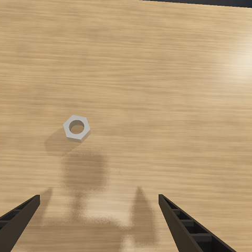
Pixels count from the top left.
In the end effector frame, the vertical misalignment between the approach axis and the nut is 58 mm up.
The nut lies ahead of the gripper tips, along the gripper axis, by 102 mm.
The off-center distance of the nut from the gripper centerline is 41 mm to the left.
